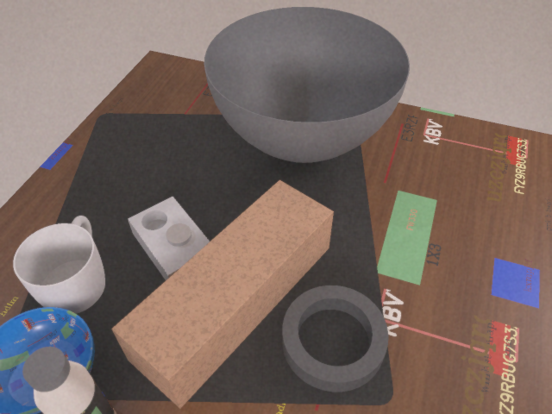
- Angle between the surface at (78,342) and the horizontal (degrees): 36
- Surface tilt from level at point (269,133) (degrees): 79
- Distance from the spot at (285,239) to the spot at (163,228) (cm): 15.7
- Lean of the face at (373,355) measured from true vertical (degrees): 90
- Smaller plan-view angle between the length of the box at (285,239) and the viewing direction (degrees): 39
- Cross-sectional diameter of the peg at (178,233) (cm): 2.9
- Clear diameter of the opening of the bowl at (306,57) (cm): 25.6
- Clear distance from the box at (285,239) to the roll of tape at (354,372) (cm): 2.0
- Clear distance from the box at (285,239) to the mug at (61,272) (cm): 7.7
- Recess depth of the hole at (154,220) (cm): 1.8
